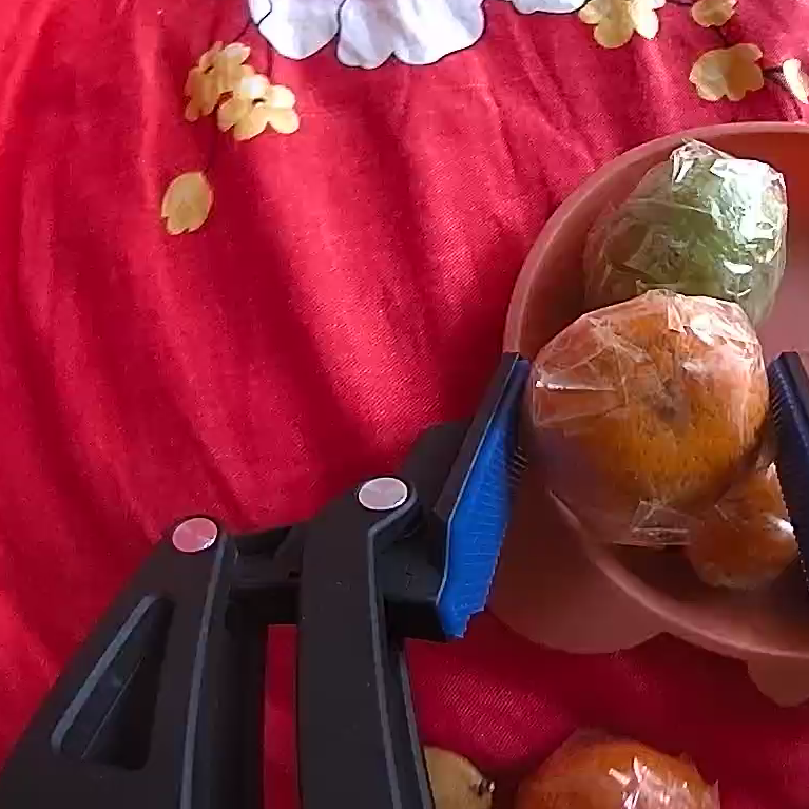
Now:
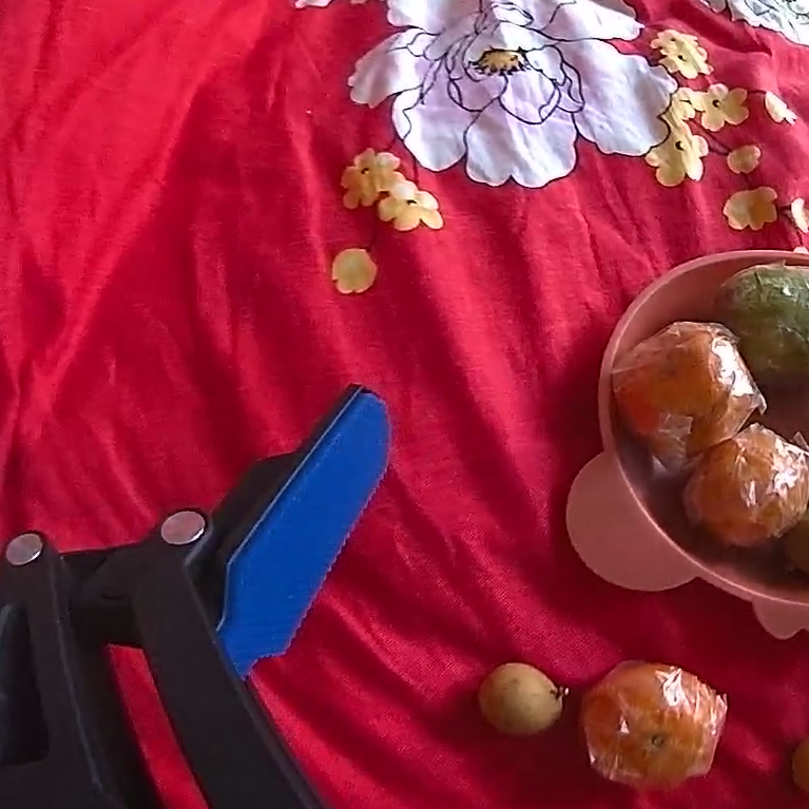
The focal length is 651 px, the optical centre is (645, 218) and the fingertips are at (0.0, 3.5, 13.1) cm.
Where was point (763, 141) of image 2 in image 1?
out of view
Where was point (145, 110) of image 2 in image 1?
out of view
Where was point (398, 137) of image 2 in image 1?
[252, 22]
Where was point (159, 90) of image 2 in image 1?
out of view
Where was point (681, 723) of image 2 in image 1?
out of view
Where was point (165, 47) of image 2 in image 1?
out of view
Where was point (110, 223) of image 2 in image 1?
out of view
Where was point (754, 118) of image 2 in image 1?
out of view
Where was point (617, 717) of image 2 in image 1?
out of view
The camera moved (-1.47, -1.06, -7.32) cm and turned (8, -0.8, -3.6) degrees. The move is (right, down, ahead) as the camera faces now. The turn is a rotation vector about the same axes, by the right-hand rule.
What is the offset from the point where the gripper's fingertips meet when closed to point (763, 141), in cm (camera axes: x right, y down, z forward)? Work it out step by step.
In image 1: out of view, so can't triangulate
Depth ≈ 28.6 cm
Right of the camera = (x - centre x) × depth / focal length = (763 - 645) × 28.6 / 651 = 5.2 cm
Down from the camera = (y - centre y) × depth / focal length = (141 - 218) × 28.6 / 651 = -3.4 cm
From the fingertips = (right, down, depth) - fingertips = (5.2, -3.4, 28.6) - (0.0, 3.5, 13.1) = (5.2, -6.9, 15.5) cm
Between the fingers? no
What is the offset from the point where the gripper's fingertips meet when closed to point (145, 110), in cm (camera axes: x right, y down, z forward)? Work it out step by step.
In image 1: out of view, so can't triangulate
Depth ≈ 21.2 cm
Right of the camera ≈ -21.1 cm
Down from the camera ≈ -4.6 cm
From the fingertips = (right, down, depth) - fingertips = (-21.1, -4.6, 21.2) - (0.0, 3.5, 13.1) = (-21.1, -8.1, 8.1) cm
Between the fingers? no
